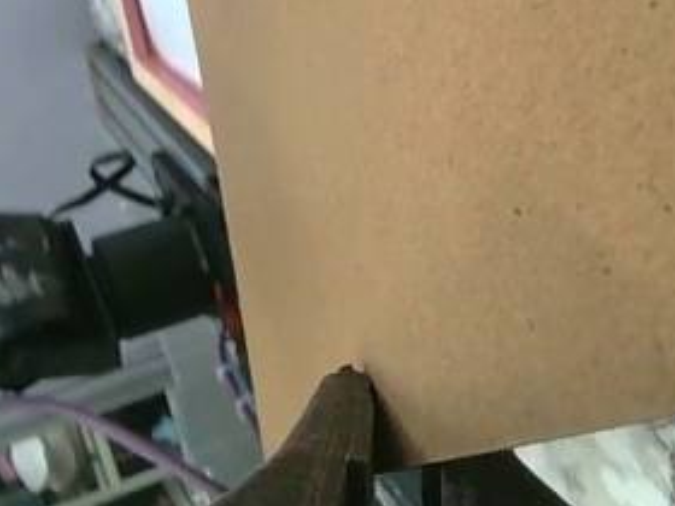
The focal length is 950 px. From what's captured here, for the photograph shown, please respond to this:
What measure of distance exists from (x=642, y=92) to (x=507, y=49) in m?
0.021

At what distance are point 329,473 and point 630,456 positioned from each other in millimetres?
148

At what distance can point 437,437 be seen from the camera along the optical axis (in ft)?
0.362

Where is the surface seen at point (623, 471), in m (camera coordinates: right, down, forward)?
(0.072, 0.055, 0.231)

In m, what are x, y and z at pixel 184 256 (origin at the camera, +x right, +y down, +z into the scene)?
(-0.084, 0.002, 0.545)

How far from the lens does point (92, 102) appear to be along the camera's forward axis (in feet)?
2.618

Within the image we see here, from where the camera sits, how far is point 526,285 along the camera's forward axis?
98mm

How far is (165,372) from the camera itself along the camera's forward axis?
2.867 ft

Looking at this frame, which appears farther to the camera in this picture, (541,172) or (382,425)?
(382,425)

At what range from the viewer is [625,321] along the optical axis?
0.275 feet

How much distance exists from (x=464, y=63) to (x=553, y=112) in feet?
0.058

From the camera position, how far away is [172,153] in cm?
60.2

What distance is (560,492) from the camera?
0.265 m

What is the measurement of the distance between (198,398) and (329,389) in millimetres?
688

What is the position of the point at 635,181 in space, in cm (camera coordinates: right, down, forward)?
(2.6, -0.6, 8.0)

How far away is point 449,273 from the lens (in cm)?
11.4

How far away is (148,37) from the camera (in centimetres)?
51.4
